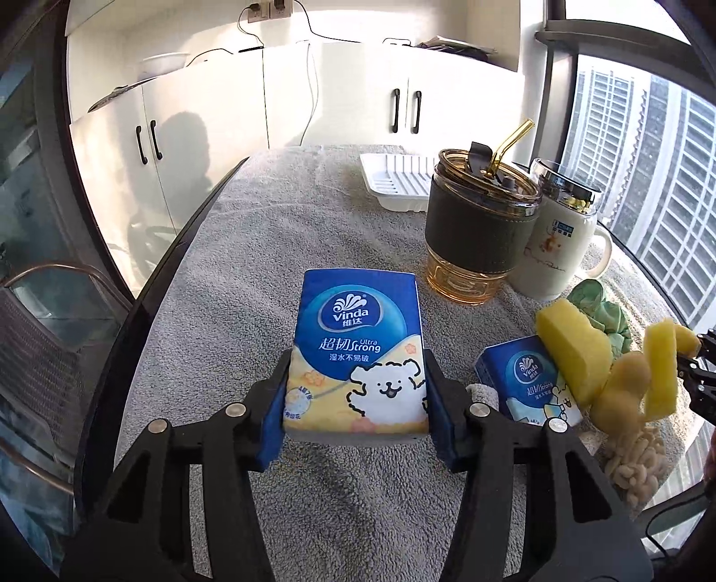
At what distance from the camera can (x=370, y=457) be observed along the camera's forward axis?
0.134m

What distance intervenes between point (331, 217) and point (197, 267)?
0.167 metres

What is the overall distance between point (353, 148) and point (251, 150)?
30.8 cm

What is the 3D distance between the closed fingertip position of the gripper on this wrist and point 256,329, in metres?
0.101

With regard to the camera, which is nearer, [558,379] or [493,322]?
[558,379]

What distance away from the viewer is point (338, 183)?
41.7 cm

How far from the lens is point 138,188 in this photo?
66.7cm

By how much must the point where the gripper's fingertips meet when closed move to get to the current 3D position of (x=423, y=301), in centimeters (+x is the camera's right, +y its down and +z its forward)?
(5.7, -2.1, 9.6)

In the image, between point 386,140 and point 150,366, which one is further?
point 386,140

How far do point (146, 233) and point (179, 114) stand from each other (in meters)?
0.460

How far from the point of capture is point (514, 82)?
1.862 feet

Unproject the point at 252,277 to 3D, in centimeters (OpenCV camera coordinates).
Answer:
(-9.7, -0.8, 24.8)

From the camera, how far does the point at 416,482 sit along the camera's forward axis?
12.2cm

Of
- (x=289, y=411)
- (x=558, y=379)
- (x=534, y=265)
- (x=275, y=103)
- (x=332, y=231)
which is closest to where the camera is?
(x=289, y=411)

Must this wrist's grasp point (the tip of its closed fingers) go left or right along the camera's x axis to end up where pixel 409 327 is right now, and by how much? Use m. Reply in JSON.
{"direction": "right", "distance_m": 0.021}

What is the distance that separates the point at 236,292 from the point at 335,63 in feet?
2.163

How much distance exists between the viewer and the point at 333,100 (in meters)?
0.610

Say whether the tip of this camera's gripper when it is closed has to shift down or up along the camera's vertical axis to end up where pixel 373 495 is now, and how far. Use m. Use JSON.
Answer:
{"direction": "down", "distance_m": 0.077}

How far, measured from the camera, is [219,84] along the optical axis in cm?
52.5

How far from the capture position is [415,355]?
100 millimetres

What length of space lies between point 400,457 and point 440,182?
0.179m

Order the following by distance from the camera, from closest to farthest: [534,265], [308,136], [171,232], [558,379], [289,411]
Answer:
1. [289,411]
2. [558,379]
3. [534,265]
4. [308,136]
5. [171,232]

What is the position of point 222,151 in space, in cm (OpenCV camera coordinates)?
(-38.2, -38.7, 66.0)

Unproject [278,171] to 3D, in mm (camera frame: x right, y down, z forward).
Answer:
(-144, -214, 471)

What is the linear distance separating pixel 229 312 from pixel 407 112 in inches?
27.97

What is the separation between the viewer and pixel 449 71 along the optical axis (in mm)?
564
